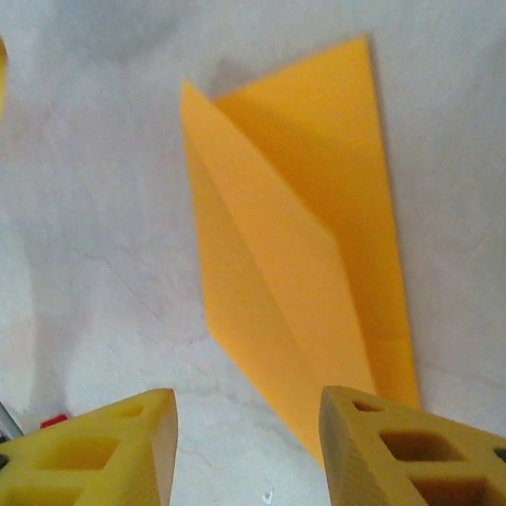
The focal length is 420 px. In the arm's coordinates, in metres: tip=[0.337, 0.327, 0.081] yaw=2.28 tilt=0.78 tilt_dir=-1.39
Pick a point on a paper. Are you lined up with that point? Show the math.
Paper: pixel (305, 294)
Going straight down, the gripper lands at: (373, 339)
Error right in the picture ≈ -0.028 m
Error up in the picture ≈ 0.012 m
Picture right, in the arm's axes = (cos(yaw), sin(yaw)) = (cos(2.28), sin(2.28)) = (-0.651, 0.759)
Picture up, in the arm's axes = (-sin(yaw), cos(yaw)) = (-0.759, -0.651)
Move = error right · picture right + error up · picture up = -0.028 · (-0.651, 0.759) + 0.012 · (-0.759, -0.651) = (0.009, -0.029) m
Goal = tip + move = (0.337, 0.327) + (0.009, -0.029) = (0.346, 0.298) m
Length of the move = √(0.009² + (-0.029)²) = 0.030 m
Lined up (within 0.02 m)? 0.030 ≥ 0.02, so no
